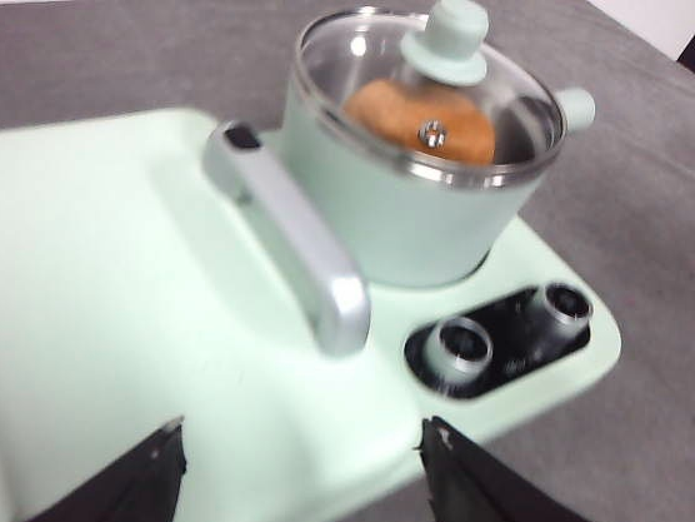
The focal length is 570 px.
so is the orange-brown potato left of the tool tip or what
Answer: no
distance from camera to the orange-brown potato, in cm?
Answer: About 31cm from the camera.
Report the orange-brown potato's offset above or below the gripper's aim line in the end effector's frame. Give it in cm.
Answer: Estimate: 5cm up.
